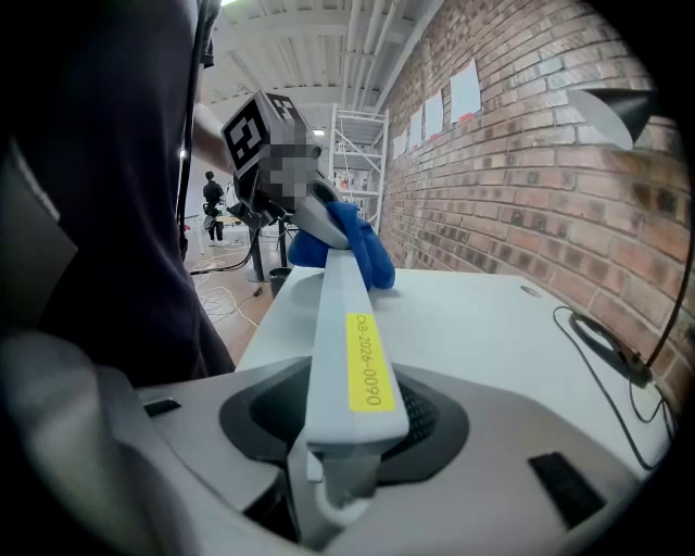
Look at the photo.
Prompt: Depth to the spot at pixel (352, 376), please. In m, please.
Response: 0.067 m

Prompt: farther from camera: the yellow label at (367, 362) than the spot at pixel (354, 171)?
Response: No

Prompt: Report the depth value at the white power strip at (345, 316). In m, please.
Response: 0.100 m

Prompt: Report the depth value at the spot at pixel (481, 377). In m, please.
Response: 0.102 m

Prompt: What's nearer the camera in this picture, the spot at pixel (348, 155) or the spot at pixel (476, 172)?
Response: The spot at pixel (476, 172)

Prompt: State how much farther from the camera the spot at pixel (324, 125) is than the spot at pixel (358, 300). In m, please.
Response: 2.490 m

